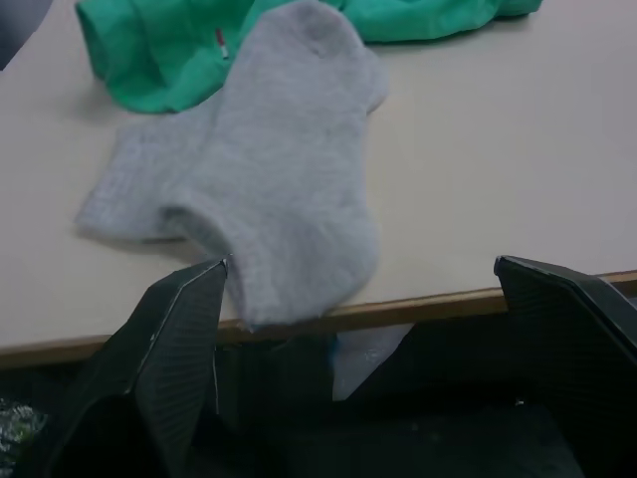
Input: Work out how far the spot at pixel 384,281 is from the camera's viewpoint. Roughly is fine.
Output: About 5in
Input: Estimate depth: the spot at pixel 320,172. Roughly is fine.
Output: About 7in
Input: For the spot at pixel 158,238 and the spot at pixel 380,73, whose distance to the camera is larger?
Output: The spot at pixel 380,73
Input: depth of the socks at 269,189
Roughly is fine.
Output: About 6in
Input: What's the camera's distance to the spot at pixel 259,67? Roughly is fine.
Output: About 9in
Input: Work out how far the spot at pixel 397,263 is from the camera's viewpoint. Roughly is fine.
Output: About 5in
Input: So how far away from us is the spot at pixel 296,249 in this picture? Roughly is fine.
Output: About 6in
Input: How far would I have to move to get from the spot at pixel 259,67 to the socks at 269,189 in a straight line? Roughly is fine.
Output: About 4in
